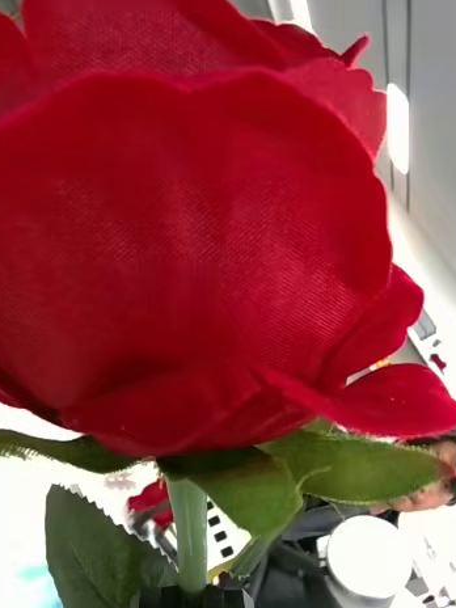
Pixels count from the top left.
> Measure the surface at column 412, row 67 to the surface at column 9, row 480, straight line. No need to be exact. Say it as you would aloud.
Four hundred eighty-nine centimetres
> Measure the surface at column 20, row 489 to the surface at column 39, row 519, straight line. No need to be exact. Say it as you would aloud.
Four centimetres
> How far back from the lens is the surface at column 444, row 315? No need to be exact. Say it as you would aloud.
Five hundred forty-three centimetres
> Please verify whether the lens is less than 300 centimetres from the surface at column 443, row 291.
No
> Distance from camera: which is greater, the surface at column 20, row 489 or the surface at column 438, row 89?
The surface at column 438, row 89
